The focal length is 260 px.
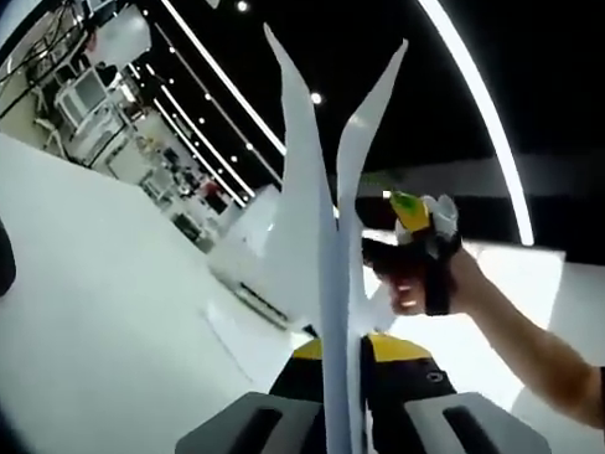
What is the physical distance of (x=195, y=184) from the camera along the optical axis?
19.370ft

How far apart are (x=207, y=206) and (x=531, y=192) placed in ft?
20.09

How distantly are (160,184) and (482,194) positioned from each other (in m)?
5.66

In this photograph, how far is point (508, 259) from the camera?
2.39m

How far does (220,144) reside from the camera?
620.4 cm

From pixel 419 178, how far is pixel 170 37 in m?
5.64

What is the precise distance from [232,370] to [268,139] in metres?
4.94

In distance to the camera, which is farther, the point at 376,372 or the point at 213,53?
the point at 213,53

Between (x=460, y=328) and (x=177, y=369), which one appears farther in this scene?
(x=460, y=328)

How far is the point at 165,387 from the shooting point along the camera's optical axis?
13.7 centimetres

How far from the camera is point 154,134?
5.38 metres

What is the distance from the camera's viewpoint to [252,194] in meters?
6.55

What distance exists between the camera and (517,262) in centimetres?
226.7

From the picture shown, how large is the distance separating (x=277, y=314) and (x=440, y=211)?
76.8 cm

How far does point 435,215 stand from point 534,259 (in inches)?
119.75

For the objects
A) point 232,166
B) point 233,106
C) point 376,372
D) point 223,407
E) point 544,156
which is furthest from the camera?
point 232,166

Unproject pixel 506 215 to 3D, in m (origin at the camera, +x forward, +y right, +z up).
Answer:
(2.324, 2.298, 0.106)

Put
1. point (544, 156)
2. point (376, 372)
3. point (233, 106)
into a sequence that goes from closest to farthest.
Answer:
1. point (376, 372)
2. point (544, 156)
3. point (233, 106)

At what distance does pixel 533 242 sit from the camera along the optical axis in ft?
6.59

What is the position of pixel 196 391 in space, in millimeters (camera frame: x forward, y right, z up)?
(163, -89, -126)

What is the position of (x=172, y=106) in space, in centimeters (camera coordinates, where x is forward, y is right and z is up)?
(566.6, -350.1, 296.1)

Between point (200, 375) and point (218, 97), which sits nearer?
point (200, 375)

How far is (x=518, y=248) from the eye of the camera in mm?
2379
